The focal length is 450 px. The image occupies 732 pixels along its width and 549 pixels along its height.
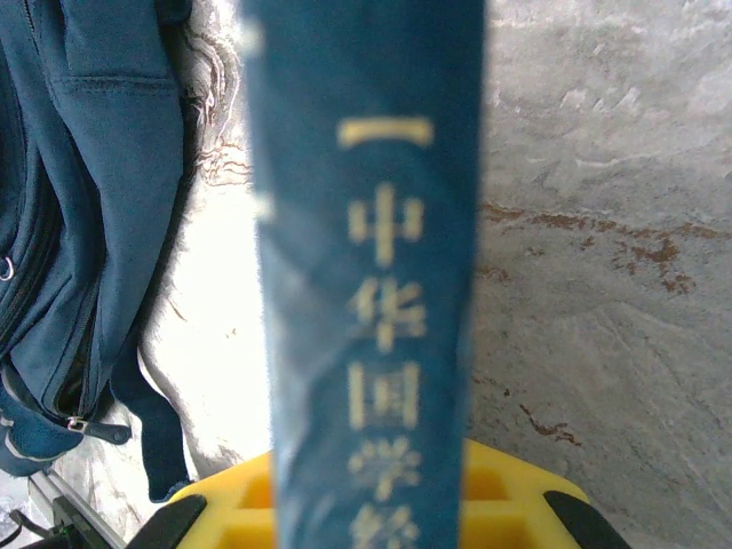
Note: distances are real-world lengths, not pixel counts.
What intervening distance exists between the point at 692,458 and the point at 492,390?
0.045 meters

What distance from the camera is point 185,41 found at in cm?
23.4

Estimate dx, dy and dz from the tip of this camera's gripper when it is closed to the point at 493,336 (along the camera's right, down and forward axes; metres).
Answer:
(0.033, -0.019, 0.026)

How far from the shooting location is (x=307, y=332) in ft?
0.148

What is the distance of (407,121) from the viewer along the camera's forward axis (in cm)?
4.1

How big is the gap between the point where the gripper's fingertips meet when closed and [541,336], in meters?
0.049

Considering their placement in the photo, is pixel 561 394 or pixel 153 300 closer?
pixel 561 394

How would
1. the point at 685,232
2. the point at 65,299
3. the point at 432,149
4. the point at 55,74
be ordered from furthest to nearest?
the point at 65,299 → the point at 55,74 → the point at 685,232 → the point at 432,149

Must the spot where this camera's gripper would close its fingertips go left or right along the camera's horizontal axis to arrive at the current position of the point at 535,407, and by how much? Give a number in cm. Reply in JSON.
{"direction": "right", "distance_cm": 4.1}

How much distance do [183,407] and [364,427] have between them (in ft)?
0.806

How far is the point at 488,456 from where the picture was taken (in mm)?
73

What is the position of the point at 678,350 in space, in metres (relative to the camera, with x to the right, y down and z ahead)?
(0.063, 0.016, 0.090)

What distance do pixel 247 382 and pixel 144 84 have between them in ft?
0.463

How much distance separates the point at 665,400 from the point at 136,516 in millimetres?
368

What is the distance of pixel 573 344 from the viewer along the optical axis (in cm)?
10.5

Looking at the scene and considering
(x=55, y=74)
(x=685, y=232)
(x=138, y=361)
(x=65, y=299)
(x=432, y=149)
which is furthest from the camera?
(x=138, y=361)

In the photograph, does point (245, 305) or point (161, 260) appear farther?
point (161, 260)

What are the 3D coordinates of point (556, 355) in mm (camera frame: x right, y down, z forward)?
(46, 20, 108)

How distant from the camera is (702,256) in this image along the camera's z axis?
8.7cm

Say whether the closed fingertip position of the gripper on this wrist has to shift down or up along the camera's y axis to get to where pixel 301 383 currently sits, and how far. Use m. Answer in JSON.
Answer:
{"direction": "up", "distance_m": 0.024}

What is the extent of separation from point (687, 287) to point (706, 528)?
0.159ft

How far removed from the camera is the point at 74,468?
45.4 cm

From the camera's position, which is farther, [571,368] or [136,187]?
[136,187]

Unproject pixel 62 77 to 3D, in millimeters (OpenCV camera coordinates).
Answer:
(-124, -80, 179)

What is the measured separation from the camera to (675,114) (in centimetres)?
8.9

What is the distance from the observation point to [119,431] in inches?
12.54

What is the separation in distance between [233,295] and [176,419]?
0.097 m
